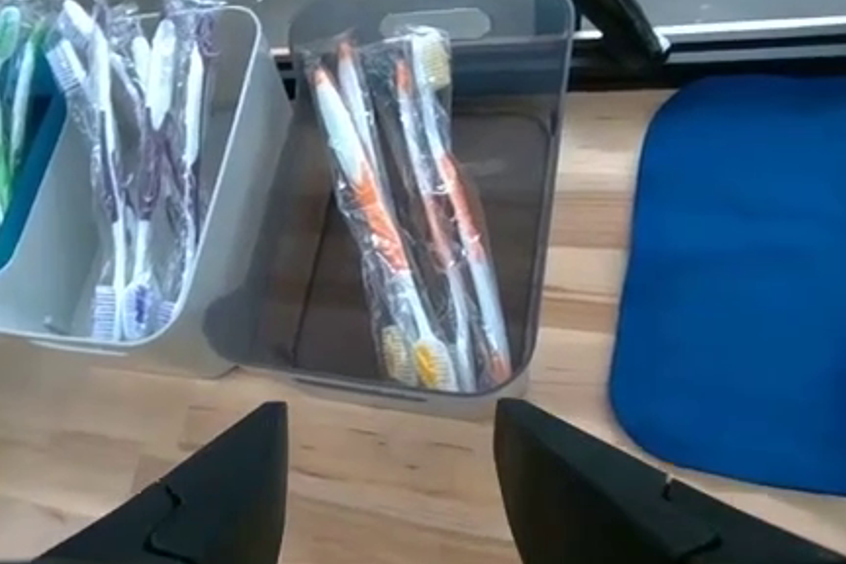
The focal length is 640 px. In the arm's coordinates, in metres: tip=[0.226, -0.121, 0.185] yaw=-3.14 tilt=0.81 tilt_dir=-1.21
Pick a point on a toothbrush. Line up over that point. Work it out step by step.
Toothbrush: pixel (431, 355)
Going straight down, the gripper lands at: (523, 514)
Offset right in the image ~ -0.031 m
Offset up in the image ~ 0.067 m
Image right, in the arm's axes = (cos(yaw), sin(yaw)) = (cos(-3.14), sin(-3.14)) = (-1.000, -0.002)
Image up, in the arm's axes = (-sin(yaw), cos(yaw)) = (0.002, -1.000)
Move = offset right * image right + offset up * image up = -0.031 * (-1.000, -0.002) + 0.067 * (0.002, -1.000) = (0.031, -0.067) m
New position = tip + move = (0.226, -0.121) + (0.031, -0.067) = (0.257, -0.188) m
Distance to move = sqrt(0.031**2 + (-0.067)**2) = 0.074 m
Lined up before moving (within 0.02 m)? 0.074 >= 0.02, so no
